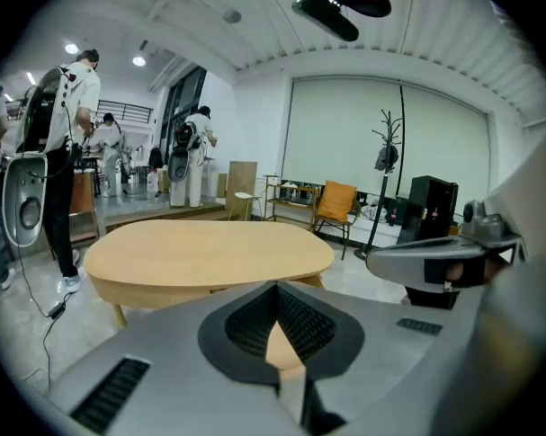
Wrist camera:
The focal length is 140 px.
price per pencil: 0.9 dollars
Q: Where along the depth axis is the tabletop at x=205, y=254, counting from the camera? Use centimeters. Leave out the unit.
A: 42
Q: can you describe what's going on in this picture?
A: it's a bright room with white walls, seen through a wide-angle lens from just behind a gripper. a light wooden table with rounded ends sits in front, with an orange chair and a coat rack further back. a few people are standing on the left, some wearing bulky gear on their backs.
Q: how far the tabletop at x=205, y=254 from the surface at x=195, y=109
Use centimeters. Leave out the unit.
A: 464
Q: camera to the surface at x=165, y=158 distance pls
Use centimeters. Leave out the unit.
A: 414
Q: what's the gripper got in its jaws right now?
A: it doesn't seem to be holding anything.
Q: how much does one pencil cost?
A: 0.9 dollars
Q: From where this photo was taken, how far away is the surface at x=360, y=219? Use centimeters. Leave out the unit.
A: 168
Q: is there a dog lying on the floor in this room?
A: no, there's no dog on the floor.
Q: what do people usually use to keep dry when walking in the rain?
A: an umbrella or a raincoat
